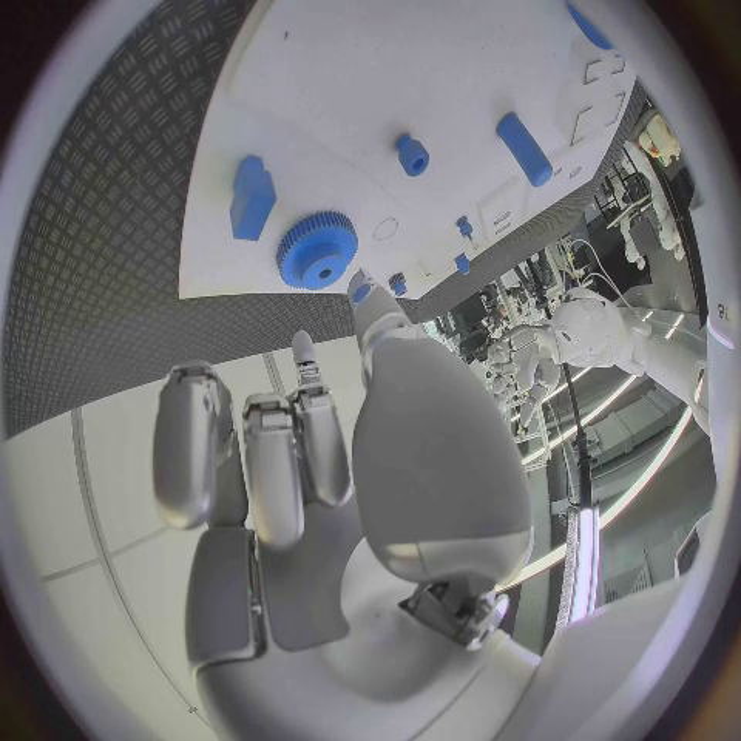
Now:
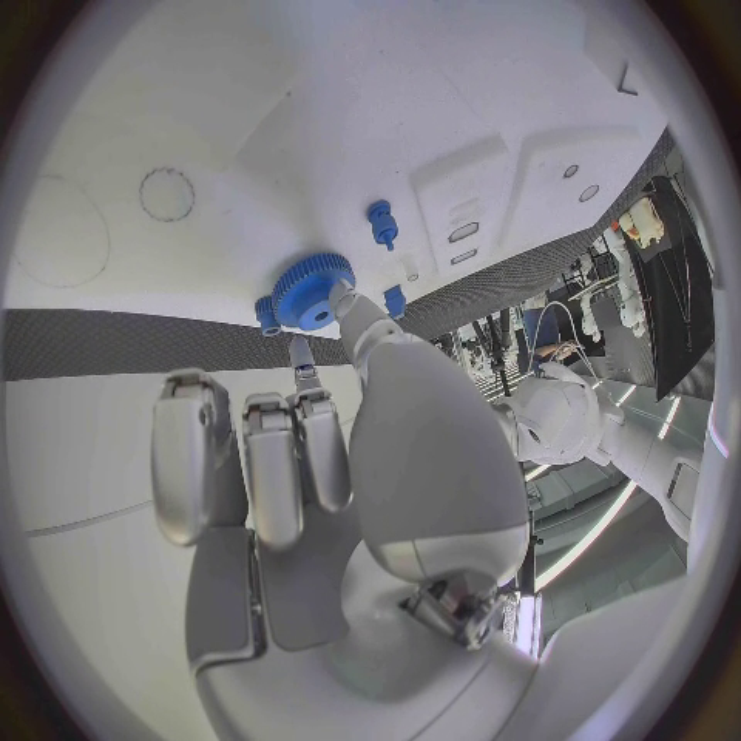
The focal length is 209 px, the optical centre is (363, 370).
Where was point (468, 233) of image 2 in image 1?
[503, 218]
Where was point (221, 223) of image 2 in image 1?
[397, 238]
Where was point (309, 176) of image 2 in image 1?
[438, 215]
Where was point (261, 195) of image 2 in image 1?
[418, 225]
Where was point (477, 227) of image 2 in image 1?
[508, 214]
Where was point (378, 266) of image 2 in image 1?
[455, 245]
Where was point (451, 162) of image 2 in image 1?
[494, 194]
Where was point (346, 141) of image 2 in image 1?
[454, 200]
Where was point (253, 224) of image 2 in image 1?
[409, 237]
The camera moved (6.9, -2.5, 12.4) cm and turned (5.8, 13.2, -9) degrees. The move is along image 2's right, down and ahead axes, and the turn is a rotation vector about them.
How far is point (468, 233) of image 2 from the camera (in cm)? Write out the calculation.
In image 1: (503, 218)
Lens distortion: too large to triangulate
Estimated depth ≈ 13.2 cm
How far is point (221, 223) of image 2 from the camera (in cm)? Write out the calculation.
In image 1: (397, 238)
Lens distortion: too large to triangulate
Estimated depth ≈ 7.4 cm
